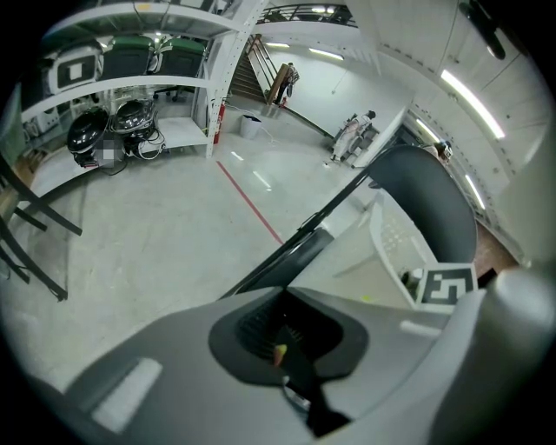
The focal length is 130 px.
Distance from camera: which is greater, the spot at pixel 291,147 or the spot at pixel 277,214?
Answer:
spot at pixel 291,147
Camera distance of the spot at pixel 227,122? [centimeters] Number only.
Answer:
131.8
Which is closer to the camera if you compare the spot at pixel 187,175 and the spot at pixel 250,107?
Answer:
spot at pixel 187,175
